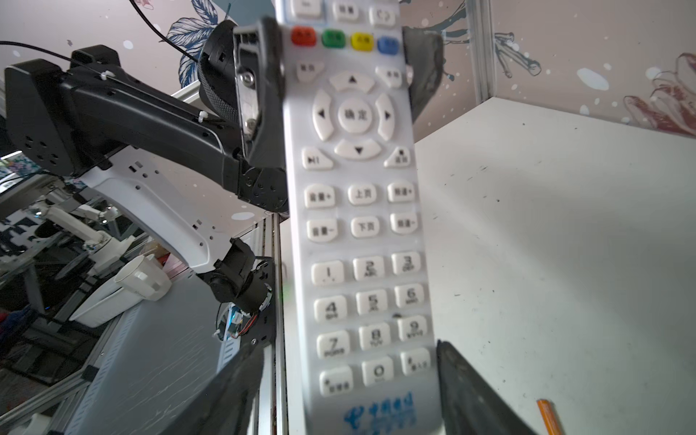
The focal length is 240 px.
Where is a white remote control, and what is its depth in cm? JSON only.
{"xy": [371, 388], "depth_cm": 7.8}
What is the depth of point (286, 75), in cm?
8.3
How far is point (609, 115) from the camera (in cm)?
48.3
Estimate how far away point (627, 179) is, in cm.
36.4
